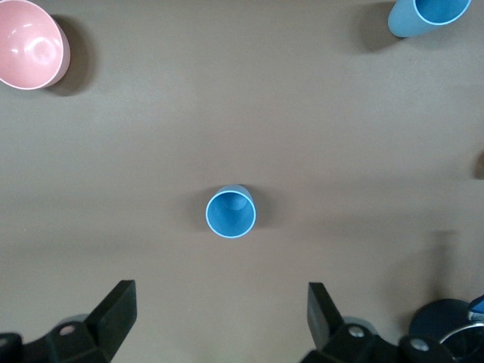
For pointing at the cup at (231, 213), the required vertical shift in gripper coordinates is down.
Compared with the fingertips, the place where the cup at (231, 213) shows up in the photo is higher.
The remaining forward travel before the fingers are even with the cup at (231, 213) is 38.0 cm.
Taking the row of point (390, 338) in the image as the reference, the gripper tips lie above it.
